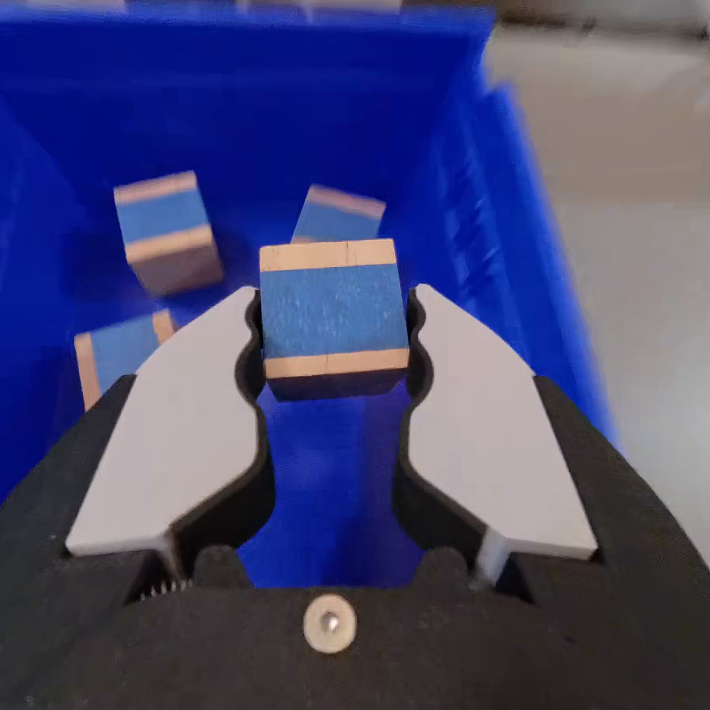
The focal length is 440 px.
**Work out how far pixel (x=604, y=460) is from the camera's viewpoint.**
Roughly 7.8 centimeters.

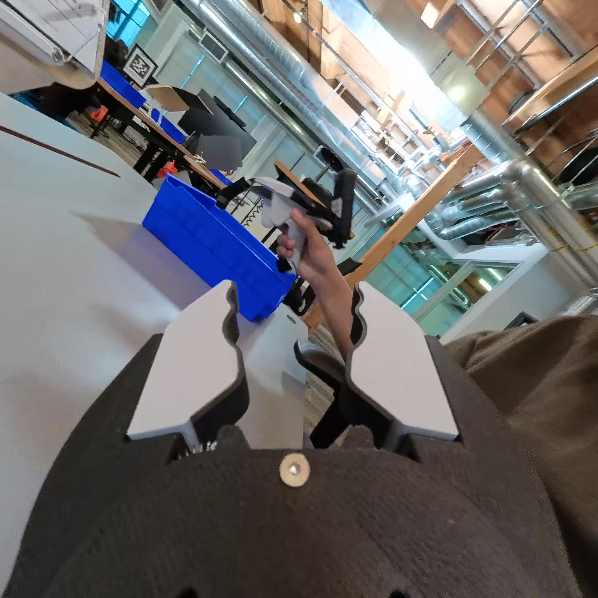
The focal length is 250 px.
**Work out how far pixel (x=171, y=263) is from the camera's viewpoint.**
Roughly 41.9 centimeters.

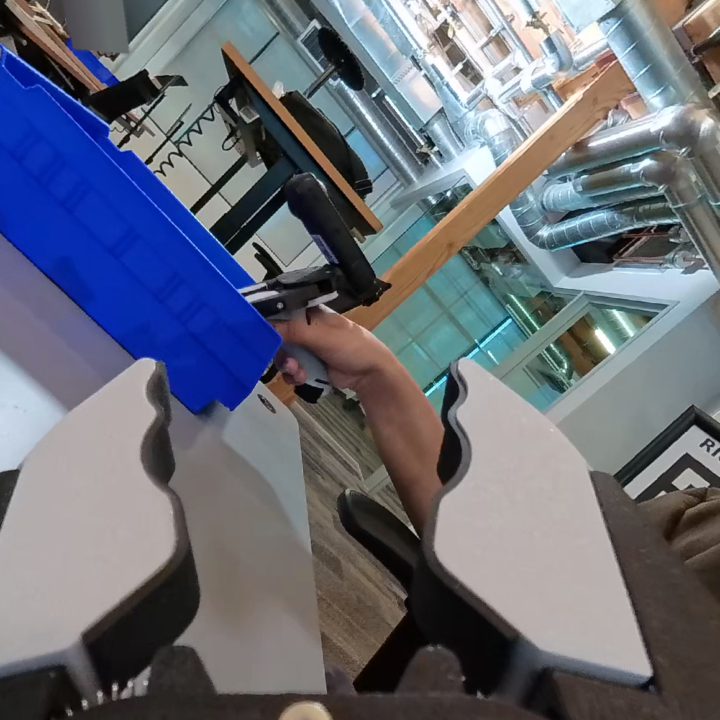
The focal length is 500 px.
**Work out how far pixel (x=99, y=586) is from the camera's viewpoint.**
Roughly 6.3 centimeters.

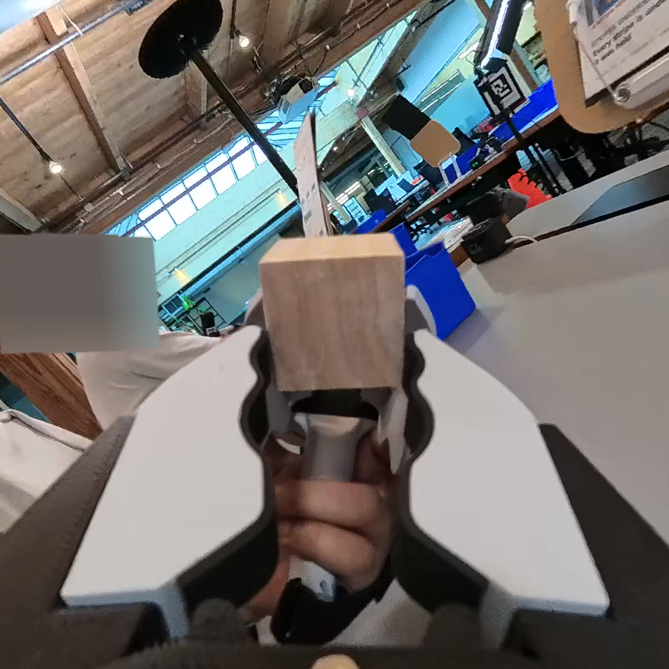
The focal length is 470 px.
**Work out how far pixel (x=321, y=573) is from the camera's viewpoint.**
Roughly 19.6 centimeters.

